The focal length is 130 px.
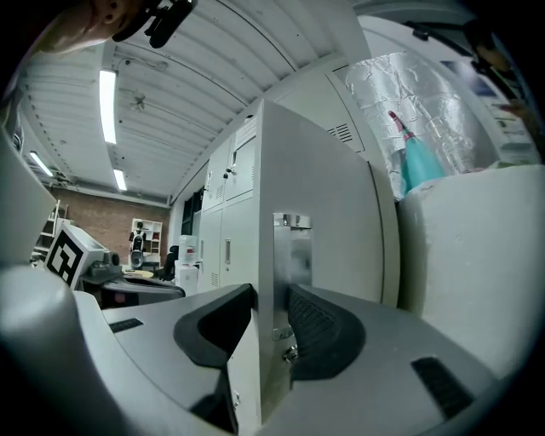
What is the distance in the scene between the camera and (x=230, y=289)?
0.093m

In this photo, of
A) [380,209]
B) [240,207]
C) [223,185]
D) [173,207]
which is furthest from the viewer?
[173,207]

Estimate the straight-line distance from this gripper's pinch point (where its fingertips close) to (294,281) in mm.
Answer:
29

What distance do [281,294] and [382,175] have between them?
0.297 meters

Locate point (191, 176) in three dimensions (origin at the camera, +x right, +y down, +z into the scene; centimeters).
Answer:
(-182.3, -104.6, 267.2)

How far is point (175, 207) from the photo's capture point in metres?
3.632

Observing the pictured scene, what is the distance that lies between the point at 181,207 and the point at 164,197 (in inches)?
40.77

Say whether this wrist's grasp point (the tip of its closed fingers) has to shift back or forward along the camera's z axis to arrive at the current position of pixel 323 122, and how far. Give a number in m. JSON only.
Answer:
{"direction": "forward", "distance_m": 0.209}

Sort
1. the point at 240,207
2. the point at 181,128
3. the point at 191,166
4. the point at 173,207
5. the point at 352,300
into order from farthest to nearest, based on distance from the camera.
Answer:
the point at 173,207 → the point at 191,166 → the point at 181,128 → the point at 240,207 → the point at 352,300

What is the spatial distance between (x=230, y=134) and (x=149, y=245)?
14.320 ft

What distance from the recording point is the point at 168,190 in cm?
359.5

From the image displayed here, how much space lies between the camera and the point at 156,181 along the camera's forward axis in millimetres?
2958

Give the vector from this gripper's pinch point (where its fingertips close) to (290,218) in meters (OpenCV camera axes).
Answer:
(0.026, -0.056, 0.008)

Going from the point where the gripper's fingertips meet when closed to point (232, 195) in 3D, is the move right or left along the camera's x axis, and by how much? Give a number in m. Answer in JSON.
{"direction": "left", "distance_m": 0.161}

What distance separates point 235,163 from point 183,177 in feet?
10.920

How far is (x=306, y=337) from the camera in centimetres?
7.3

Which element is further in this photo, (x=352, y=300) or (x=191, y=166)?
(x=191, y=166)

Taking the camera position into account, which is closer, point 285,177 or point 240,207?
point 285,177

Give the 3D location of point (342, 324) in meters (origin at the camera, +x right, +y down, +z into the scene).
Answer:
(0.036, 0.050, 0.048)

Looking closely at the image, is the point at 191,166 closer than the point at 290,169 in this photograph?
No

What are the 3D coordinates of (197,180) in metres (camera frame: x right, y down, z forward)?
(-1.685, -0.959, 2.769)

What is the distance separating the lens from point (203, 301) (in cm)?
6.8

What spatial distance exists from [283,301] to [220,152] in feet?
2.919

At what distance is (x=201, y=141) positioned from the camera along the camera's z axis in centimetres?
190.7

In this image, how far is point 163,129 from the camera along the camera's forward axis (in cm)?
145.2

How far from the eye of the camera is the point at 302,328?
0.079m

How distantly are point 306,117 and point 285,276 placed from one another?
1.571ft
